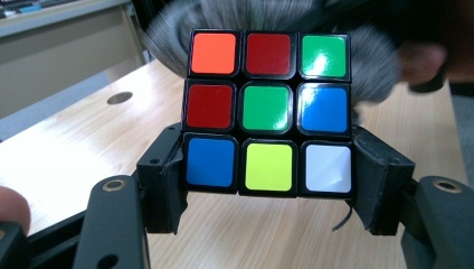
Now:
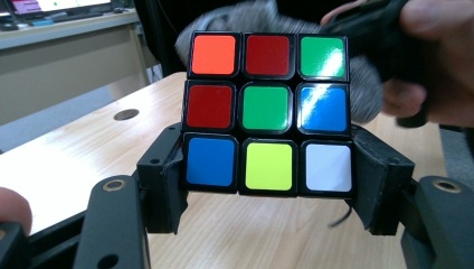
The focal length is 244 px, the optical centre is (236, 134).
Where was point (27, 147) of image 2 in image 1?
[22, 136]
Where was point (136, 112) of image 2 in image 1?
[130, 95]
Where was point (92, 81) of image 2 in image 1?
[88, 67]
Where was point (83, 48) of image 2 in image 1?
[75, 34]
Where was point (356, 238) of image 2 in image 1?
hidden
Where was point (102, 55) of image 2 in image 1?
[95, 40]
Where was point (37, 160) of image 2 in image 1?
[33, 149]
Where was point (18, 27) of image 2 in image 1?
[5, 15]
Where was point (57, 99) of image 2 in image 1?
[55, 88]
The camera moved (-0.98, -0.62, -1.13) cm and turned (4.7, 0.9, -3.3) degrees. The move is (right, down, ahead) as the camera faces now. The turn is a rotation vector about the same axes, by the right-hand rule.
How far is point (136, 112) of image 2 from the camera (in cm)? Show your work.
In image 1: (130, 95)
Lens distortion: small
Without the rotation = (130, 95) rotated by (-4.7, -0.9, 3.3) degrees = (128, 109)
Disparity in x = 128 - 136 = -8 px, too small to triangulate
Depth ≈ 49.0 cm
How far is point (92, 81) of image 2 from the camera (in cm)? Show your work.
In image 1: (88, 67)
Lens distortion: small
Without the rotation = (88, 67) rotated by (-4.7, -0.9, 3.3) degrees = (89, 79)
Disparity in x = 89 - 92 = -3 px, too small to triangulate
Depth ≈ 156.7 cm
